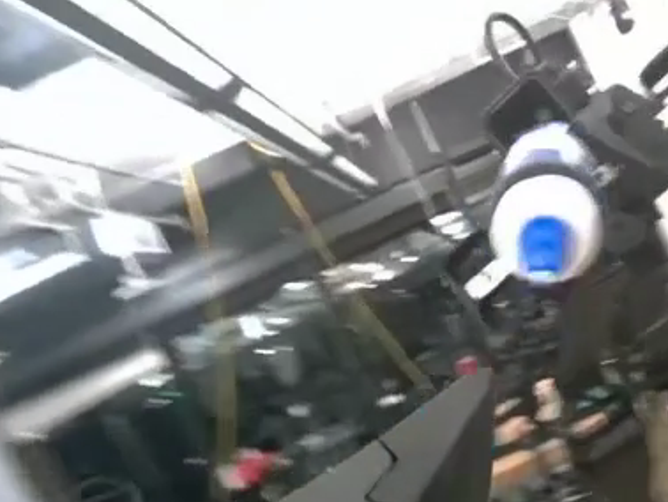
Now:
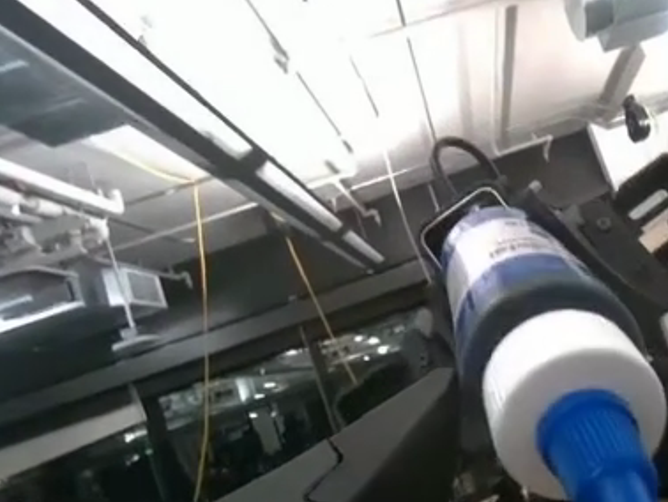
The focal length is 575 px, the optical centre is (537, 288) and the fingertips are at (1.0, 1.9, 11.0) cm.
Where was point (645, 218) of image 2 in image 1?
[667, 91]
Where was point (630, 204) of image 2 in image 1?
[654, 78]
